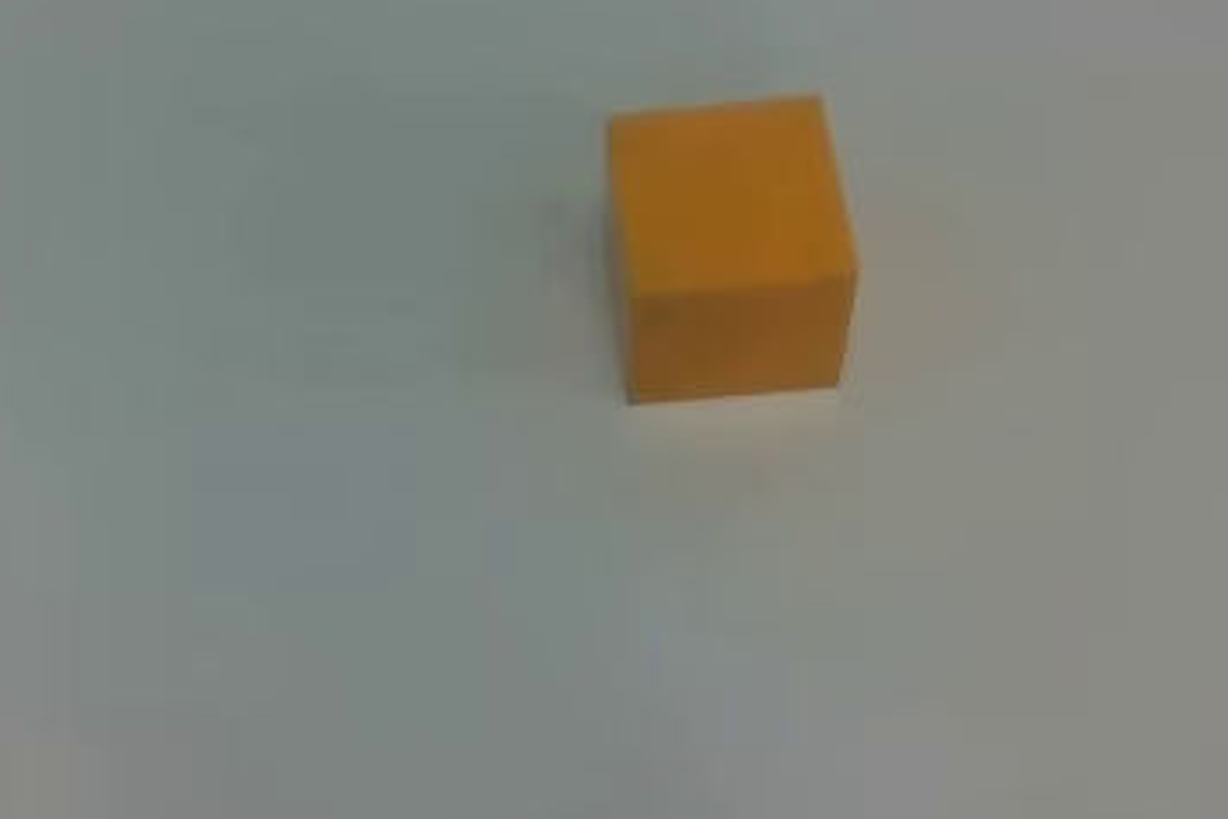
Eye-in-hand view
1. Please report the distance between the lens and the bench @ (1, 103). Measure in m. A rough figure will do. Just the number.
0.44
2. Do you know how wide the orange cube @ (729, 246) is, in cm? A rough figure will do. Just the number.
4
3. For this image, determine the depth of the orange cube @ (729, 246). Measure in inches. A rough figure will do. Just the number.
14
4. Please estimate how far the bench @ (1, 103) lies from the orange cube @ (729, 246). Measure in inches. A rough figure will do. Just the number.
6
